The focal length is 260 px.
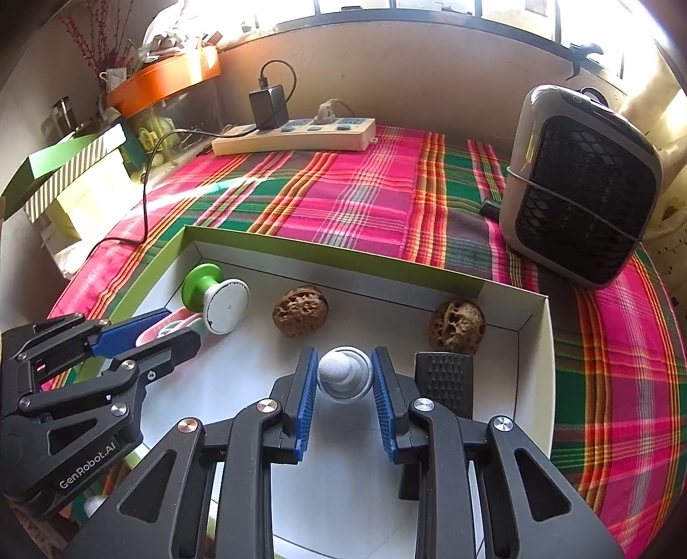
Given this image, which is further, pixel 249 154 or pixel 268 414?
pixel 249 154

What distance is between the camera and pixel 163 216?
0.844 ft

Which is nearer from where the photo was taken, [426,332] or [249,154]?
[426,332]

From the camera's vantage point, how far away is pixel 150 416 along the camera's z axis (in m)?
0.117

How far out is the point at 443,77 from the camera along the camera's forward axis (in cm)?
30.0

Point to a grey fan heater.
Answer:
(580, 189)

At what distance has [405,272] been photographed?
0.132m

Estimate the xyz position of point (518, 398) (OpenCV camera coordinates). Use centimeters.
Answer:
(9.2, 5.7, 10.6)

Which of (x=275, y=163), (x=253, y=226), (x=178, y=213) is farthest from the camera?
(x=275, y=163)

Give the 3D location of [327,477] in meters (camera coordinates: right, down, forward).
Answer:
(-0.006, 0.087, 0.099)

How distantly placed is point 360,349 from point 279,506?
9.3cm

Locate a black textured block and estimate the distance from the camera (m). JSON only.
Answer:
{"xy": [445, 378], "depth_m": 0.102}

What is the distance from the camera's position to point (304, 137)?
1.007 feet

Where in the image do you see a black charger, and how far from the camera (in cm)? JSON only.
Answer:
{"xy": [269, 105], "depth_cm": 30.0}

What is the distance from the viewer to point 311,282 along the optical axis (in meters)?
0.166

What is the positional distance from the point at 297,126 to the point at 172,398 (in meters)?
0.360

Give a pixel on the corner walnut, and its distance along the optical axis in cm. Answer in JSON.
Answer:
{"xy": [457, 327], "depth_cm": 11.3}

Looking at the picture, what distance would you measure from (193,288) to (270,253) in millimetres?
53

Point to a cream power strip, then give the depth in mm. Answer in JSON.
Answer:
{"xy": [296, 135], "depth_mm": 308}

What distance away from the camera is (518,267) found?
0.539 ft

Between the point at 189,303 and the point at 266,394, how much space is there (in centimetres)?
7.2

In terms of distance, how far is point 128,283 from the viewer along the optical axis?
19.5cm
